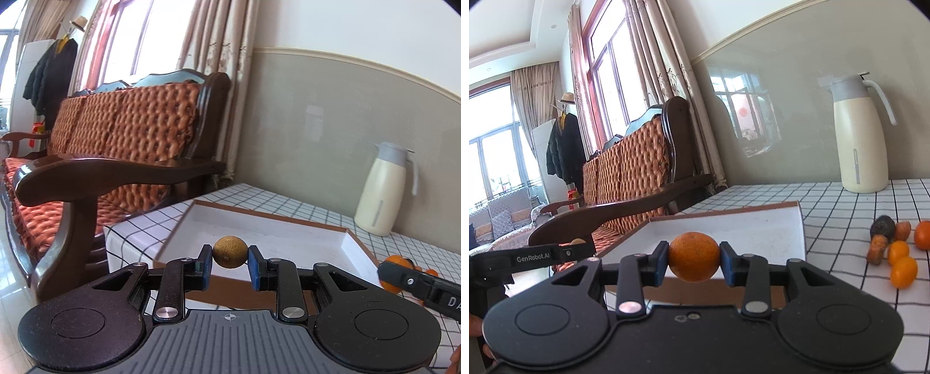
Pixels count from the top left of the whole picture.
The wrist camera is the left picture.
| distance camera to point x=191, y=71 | 29.7 inches |
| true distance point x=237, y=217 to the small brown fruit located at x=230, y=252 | 11.2 inches |
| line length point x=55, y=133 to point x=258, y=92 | 61.9 inches |
